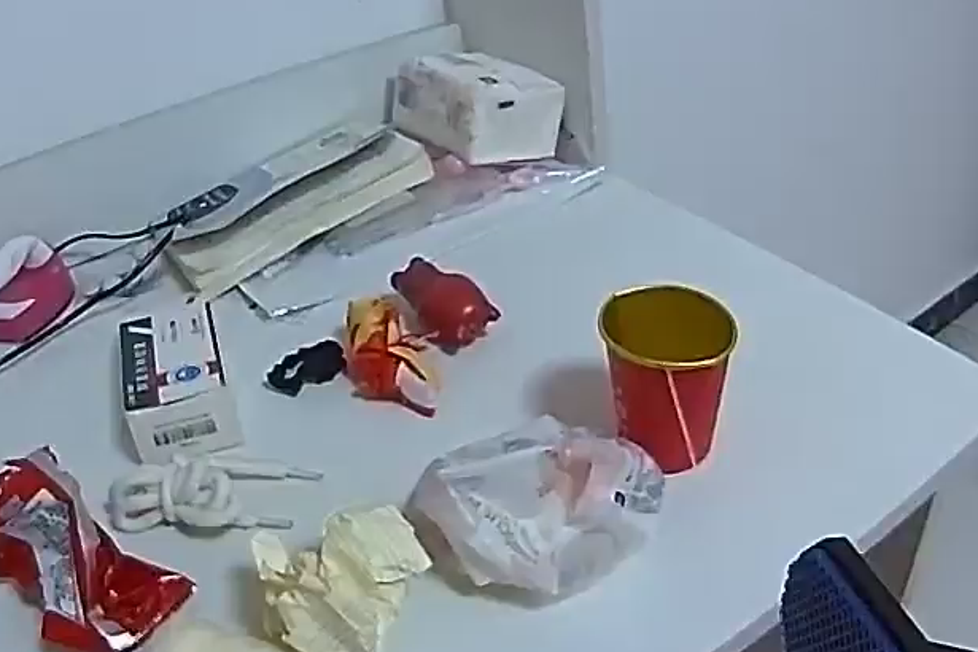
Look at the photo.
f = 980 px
Input: Would rotating the camera to the left push the red paper cup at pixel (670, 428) further from the centre of view?
[a] no
[b] yes
Output: [b] yes
Input: A vertical line starts at the photo's centre and slides sideways. To reach a side edge without ever crossing the red paper cup, which way should it slide, left or right?
[a] left
[b] right
Output: [a] left
